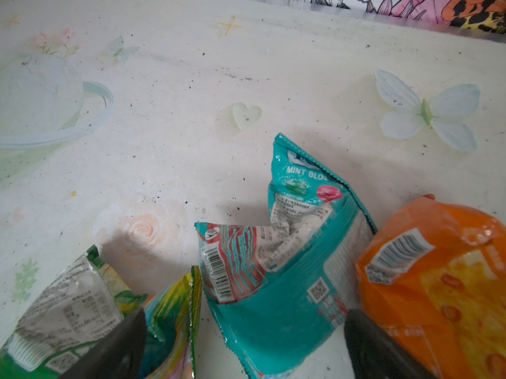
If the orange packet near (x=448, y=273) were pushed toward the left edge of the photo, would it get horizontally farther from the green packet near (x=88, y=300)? no
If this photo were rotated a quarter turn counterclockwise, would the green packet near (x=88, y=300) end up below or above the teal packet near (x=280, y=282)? below
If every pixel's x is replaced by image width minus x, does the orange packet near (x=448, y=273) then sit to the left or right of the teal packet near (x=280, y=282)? left
